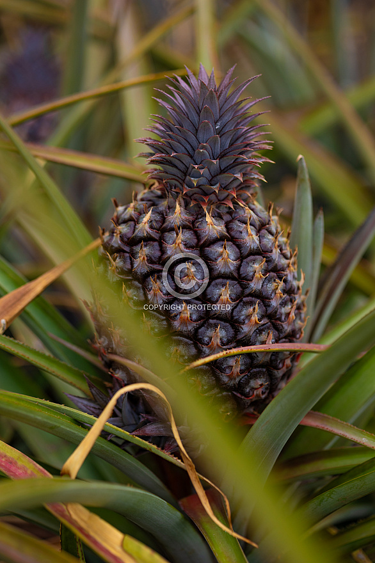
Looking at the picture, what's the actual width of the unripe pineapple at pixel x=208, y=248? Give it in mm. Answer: 125 mm.
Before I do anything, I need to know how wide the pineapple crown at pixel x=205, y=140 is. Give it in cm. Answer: 8.7 cm.
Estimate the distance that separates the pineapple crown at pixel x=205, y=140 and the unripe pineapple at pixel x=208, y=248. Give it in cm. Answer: 7.9 cm.
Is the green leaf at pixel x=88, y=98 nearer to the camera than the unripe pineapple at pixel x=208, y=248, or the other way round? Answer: The unripe pineapple.
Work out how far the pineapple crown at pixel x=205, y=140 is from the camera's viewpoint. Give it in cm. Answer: 36.0 cm.
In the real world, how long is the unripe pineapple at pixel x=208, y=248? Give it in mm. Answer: 238 mm.
